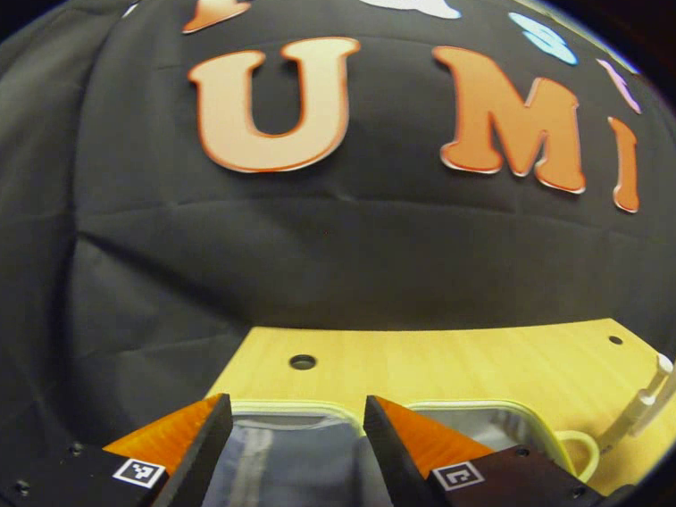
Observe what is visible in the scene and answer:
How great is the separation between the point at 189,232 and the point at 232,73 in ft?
1.245

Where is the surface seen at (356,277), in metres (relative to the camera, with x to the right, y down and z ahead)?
(0.039, 0.054, 0.580)

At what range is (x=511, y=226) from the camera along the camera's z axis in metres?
0.544

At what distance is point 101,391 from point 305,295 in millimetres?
591

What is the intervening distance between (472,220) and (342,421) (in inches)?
18.87

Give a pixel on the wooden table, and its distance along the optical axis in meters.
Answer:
(427, 360), 0.547 meters

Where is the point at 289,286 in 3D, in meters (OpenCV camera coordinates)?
(-0.101, 0.079, 0.587)

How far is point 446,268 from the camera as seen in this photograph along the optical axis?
1.883ft

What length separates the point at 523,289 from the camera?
59.9cm

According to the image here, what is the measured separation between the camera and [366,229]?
1.785 ft

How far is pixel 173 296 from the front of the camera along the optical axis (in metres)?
0.576

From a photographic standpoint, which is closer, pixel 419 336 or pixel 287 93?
pixel 287 93

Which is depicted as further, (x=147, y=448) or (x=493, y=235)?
(x=493, y=235)

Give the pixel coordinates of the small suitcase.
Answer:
(275, 485)

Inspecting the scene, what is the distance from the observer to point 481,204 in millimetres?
528

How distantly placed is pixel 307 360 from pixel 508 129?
683mm

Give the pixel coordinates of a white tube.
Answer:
[650,394]

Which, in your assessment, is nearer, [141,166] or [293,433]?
[293,433]

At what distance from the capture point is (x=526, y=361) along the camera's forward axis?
1.650 ft

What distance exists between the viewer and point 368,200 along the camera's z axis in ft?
1.717
